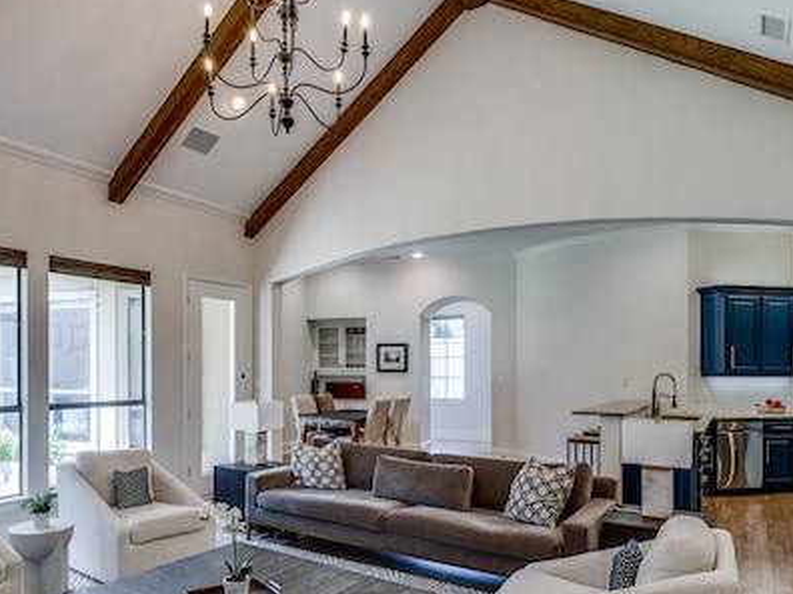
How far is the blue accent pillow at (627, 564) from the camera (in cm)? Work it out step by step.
Edges: (632, 539), (617, 590)
Physical span: about 22.8 cm
Span in the image = sqrt((632 - 617)^2 + (590 - 539)^2) = 53 px
Focal length: about 620 px
Distance = focal length * physical span / span in the image = 620 * 22.8 / 53 = 266.7 cm
